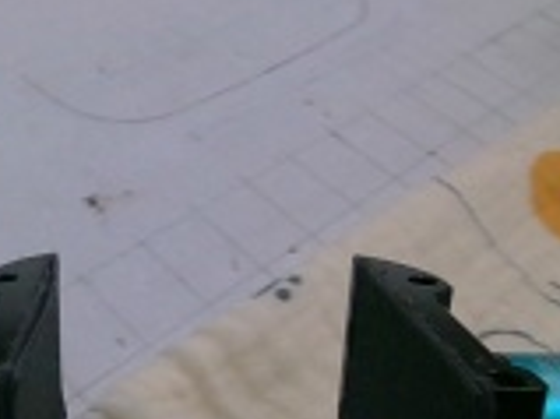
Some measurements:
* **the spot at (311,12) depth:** 11.4 inches
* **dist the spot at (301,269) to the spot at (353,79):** 4.1 inches
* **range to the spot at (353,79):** 10.4 inches
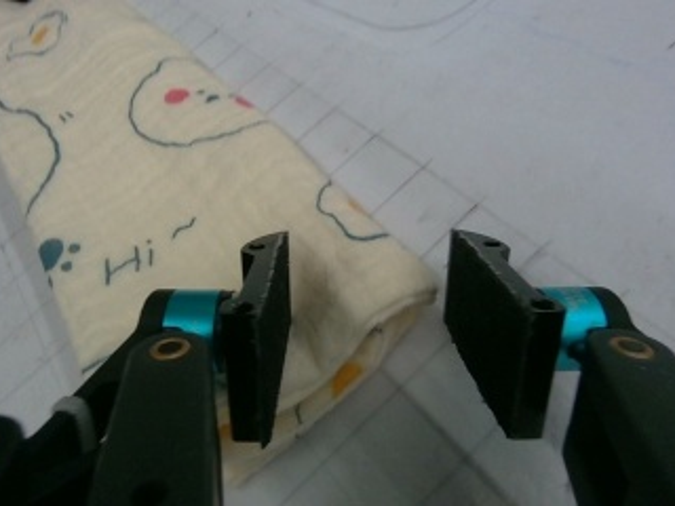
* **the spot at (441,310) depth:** 4.0 inches
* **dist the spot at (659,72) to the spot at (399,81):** 2.8 inches
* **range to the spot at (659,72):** 4.9 inches
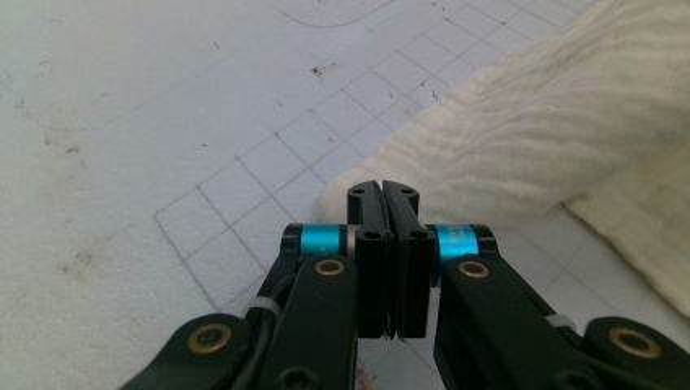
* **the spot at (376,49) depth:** 7.2 inches
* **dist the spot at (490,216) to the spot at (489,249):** 1.4 inches
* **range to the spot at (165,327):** 4.6 inches
